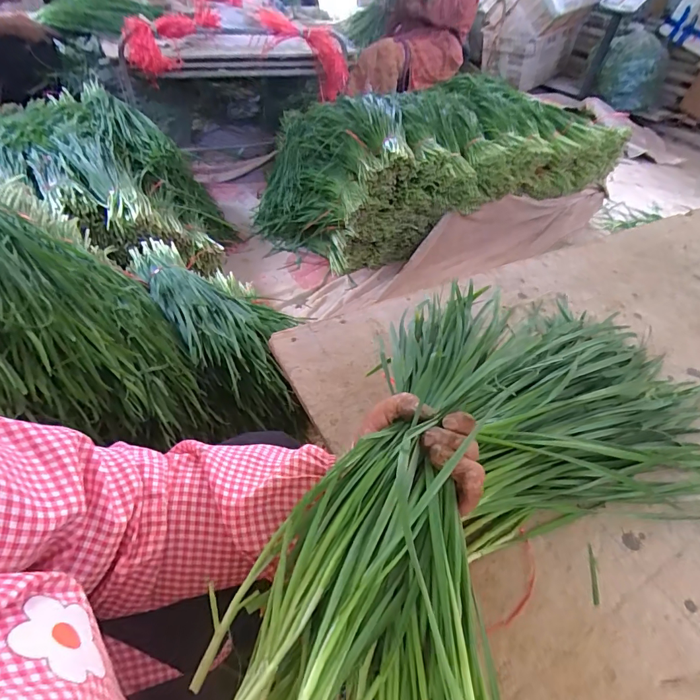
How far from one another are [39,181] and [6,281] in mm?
558

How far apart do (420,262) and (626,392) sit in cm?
89.4

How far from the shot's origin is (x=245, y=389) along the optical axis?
781mm

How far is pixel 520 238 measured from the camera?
4.667 ft

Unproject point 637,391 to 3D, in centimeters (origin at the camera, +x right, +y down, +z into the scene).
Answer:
(36.4, 5.3, 53.0)

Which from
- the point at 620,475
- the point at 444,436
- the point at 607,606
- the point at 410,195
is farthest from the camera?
the point at 410,195

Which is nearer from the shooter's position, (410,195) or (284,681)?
(284,681)

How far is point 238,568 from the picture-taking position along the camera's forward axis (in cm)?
31.1

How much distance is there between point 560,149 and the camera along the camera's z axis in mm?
1328

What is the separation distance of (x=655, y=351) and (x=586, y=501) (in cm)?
32.4

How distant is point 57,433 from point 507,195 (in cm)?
137.2

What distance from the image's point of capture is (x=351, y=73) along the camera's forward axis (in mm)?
1681

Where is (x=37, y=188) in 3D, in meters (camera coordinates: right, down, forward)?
(-0.711, -0.368, 0.954)

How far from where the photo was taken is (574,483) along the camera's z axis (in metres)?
0.43

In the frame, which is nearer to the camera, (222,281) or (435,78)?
(222,281)

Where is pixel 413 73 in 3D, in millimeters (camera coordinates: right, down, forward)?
(274, -1199, 1817)

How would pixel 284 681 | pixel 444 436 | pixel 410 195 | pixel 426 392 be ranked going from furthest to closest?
pixel 410 195
pixel 426 392
pixel 444 436
pixel 284 681

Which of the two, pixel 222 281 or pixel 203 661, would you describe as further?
pixel 222 281

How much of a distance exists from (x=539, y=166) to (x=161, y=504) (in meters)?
1.45

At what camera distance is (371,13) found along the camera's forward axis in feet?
5.20

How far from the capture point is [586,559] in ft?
1.32

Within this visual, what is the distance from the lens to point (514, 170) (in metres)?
1.29

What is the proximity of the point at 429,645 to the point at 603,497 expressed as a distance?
0.29 meters
